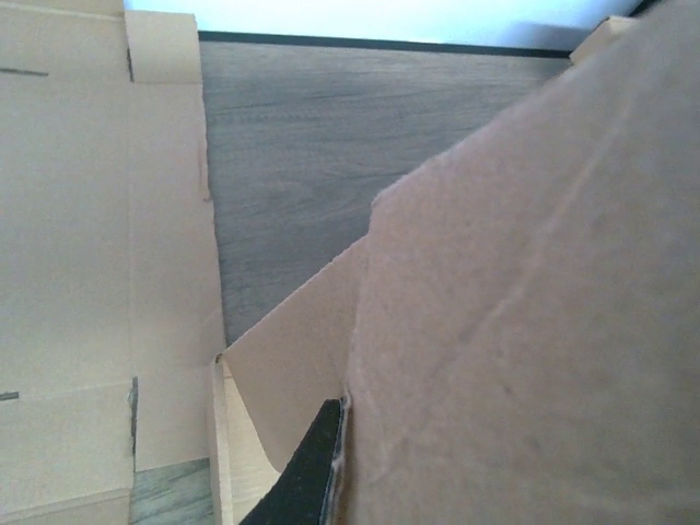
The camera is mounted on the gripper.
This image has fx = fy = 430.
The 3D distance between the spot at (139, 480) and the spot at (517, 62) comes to 60.8 centimetres.
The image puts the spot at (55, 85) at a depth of 34.0 centimetres.
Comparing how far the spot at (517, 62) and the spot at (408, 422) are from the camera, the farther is the spot at (517, 62).
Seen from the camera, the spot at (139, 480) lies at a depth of 25.1 centimetres.
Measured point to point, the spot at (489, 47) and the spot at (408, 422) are 62.0 centimetres apart.
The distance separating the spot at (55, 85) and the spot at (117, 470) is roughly 29.8 centimetres.
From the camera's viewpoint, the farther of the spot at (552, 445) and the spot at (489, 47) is the spot at (489, 47).
